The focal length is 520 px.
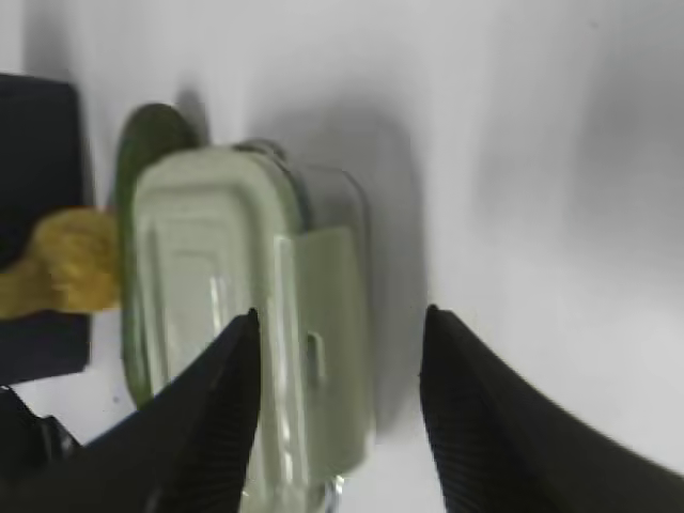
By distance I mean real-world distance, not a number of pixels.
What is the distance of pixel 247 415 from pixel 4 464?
635 millimetres

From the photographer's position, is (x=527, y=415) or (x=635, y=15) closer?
(x=527, y=415)

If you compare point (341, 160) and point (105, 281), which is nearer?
point (341, 160)

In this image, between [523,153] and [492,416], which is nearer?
[492,416]

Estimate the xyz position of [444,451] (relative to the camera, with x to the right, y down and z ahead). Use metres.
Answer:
(0.019, 0.042, 0.103)

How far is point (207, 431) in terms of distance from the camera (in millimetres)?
78

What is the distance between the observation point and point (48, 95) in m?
0.366

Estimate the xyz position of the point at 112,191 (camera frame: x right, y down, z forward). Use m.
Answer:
(-0.159, -0.031, 0.361)

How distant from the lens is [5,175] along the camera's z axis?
34.4 cm

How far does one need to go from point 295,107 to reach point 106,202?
0.672 ft

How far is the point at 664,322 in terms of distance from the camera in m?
0.144

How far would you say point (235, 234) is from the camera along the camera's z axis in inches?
6.66

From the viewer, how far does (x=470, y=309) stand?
0.184 meters

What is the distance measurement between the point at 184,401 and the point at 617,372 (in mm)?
128

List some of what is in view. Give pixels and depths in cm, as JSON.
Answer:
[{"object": "cucumber", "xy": [145, 139], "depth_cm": 26.0}]

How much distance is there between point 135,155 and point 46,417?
1.353 feet

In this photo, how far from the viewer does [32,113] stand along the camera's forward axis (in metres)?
0.358

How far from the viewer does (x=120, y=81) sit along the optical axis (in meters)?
0.334
